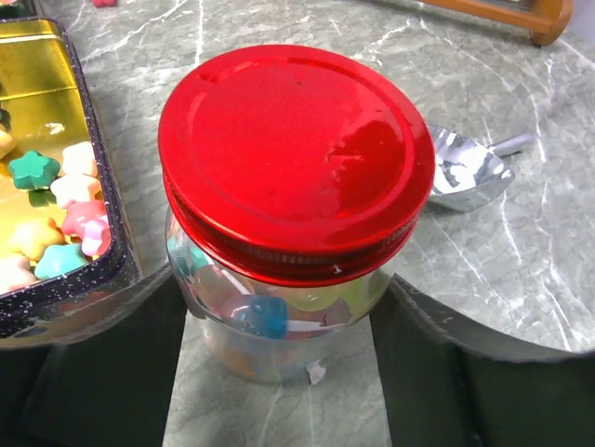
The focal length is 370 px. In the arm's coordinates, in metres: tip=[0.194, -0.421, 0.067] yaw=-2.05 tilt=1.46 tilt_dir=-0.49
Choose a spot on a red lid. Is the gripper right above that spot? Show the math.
Red lid: at (298, 157)
Spot straight below the gripper: (281, 269)
Error right in the picture ≈ -0.007 m, ignoring height (the point only appears right of the landing spot because of the viewpoint)
Error up in the picture ≈ -0.014 m, ignoring height (the point only appears above the landing spot because of the viewpoint)
Picture right, in the arm's axes = (cos(yaw), sin(yaw)) = (cos(-2.05), sin(-2.05)) = (-0.461, -0.887)
Picture up, in the arm's axes = (-sin(yaw), cos(yaw)) = (0.887, -0.461)
Move = error right * picture right + error up * picture up = -0.007 * (-0.461, -0.887) + (-0.014) * (0.887, -0.461) = (-0.009, 0.013) m
Goal = tip + move = (0.194, -0.421) + (-0.009, 0.013) = (0.185, -0.408) m
Length of the move = sqrt((-0.009)^2 + 0.013^2) = 0.016 m
Lined up (within 0.02 m)? 0.016 < 0.02, so yes
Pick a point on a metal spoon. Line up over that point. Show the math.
Metal spoon: at (471, 176)
Spot straight below the gripper: (281, 269)
Error right in the picture ≈ 0.126 m
Error up in the picture ≈ 0.093 m
Picture right, in the arm's axes = (cos(yaw), sin(yaw)) = (cos(-2.05), sin(-2.05)) = (-0.461, -0.887)
Picture up, in the arm's axes = (-sin(yaw), cos(yaw)) = (0.887, -0.461)
Move = error right * picture right + error up * picture up = 0.126 * (-0.461, -0.887) + 0.093 * (0.887, -0.461) = (0.024, -0.155) m
Goal = tip + move = (0.194, -0.421) + (0.024, -0.155) = (0.218, -0.576) m
Length of the move = sqrt(0.024^2 + (-0.155)^2) = 0.157 m
Already lined up (within 0.02 m)? 0.157 >= 0.02, so no
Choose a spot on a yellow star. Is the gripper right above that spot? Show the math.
Yellow star: at (33, 235)
Spot straight below the gripper: (281, 269)
Error right in the picture ≈ -0.120 m
Error up in the picture ≈ 0.025 m
Picture right, in the arm's axes = (cos(yaw), sin(yaw)) = (cos(-2.05), sin(-2.05)) = (-0.461, -0.887)
Picture up, in the arm's axes = (-sin(yaw), cos(yaw)) = (0.887, -0.461)
Move = error right * picture right + error up * picture up = -0.120 * (-0.461, -0.887) + 0.025 * (0.887, -0.461) = (0.077, 0.095) m
Goal = tip + move = (0.194, -0.421) + (0.077, 0.095) = (0.271, -0.326) m
Length of the move = sqrt(0.077^2 + 0.095^2) = 0.122 m
Lined up (within 0.02 m)? 0.122 >= 0.02, so no
